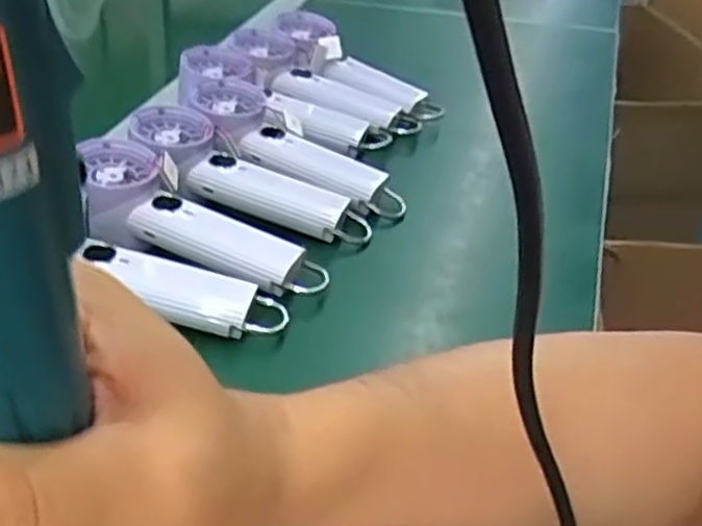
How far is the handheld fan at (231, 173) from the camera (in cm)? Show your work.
Endpoints: (131, 115), (359, 247)
Real size: about 19.6 cm
Size in the image = sqrt((359 - 131)^2 + (247 - 115)^2) = 263 px
Focal length: about 740 px
Distance from the camera = focal length * real size / size in the image = 740 * 19.6 / 263 = 55.1 cm
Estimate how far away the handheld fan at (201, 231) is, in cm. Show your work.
Endpoints: (85, 194), (325, 269)
Real size: about 17.2 cm
Size in the image = sqrt((325 - 85)^2 + (269 - 194)^2) = 251 px
Distance from the camera = focal length * real size / size in the image = 740 * 17.2 / 251 = 50.7 cm
